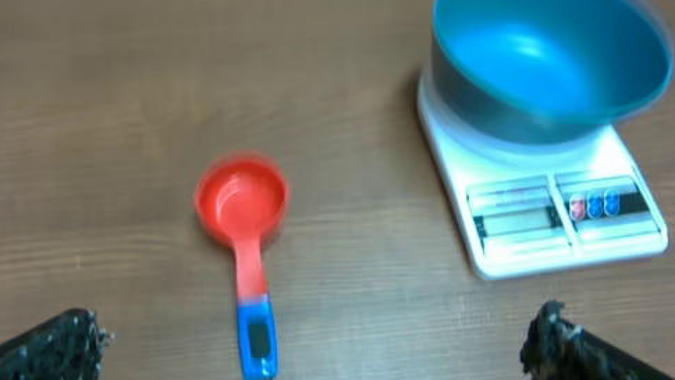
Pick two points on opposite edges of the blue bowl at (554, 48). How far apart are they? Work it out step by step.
Real span ≈ 16.7 cm
Edges: (433, 49), (671, 49)
Span in the image = 671 - 433 = 238 px
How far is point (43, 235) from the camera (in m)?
0.330
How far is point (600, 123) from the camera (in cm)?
28.7
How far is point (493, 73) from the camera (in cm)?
38.2
